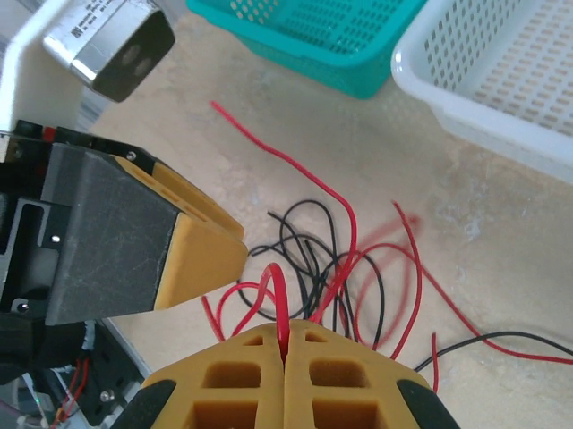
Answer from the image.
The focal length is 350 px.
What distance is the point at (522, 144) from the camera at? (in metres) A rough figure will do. 0.22 m.
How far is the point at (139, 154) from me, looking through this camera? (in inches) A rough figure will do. 7 in.
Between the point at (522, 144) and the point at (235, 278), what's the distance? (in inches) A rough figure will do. 8 in.
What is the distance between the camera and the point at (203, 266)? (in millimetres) 129 mm.
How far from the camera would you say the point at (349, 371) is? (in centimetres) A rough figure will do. 7 cm.
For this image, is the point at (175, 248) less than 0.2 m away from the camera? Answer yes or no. Yes.
